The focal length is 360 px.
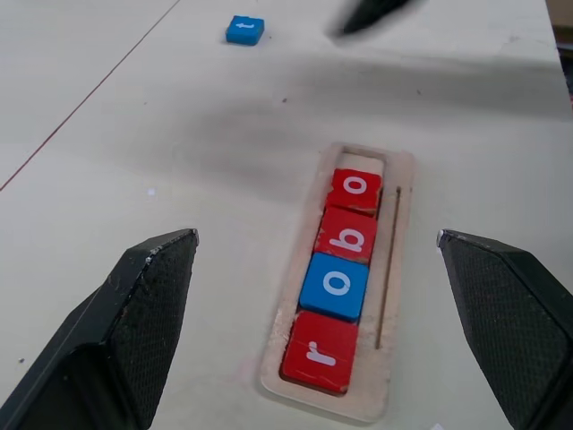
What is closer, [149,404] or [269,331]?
[149,404]

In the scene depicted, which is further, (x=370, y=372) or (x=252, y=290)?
(x=252, y=290)

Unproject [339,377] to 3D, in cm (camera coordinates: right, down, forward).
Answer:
(2.4, 7.3, 15.9)

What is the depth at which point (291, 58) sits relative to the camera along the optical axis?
0.313m

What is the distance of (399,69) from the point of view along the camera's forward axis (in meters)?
0.307

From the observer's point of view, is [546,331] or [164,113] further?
[164,113]

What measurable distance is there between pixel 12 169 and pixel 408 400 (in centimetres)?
27.9

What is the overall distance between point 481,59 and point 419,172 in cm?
16.4

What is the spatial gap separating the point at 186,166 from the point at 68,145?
90 millimetres

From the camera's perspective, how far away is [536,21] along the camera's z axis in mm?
361

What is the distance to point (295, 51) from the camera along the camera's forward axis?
319 millimetres

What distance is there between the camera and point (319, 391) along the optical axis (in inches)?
6.33

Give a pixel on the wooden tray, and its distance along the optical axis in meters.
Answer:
(395, 296), 0.186 meters

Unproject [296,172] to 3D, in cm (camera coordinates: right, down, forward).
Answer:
(0.7, -3.0, 24.2)

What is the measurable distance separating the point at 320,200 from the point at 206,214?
0.072m

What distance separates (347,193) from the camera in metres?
0.217

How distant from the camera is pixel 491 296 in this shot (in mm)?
77

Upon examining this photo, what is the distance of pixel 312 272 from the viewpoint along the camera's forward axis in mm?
189
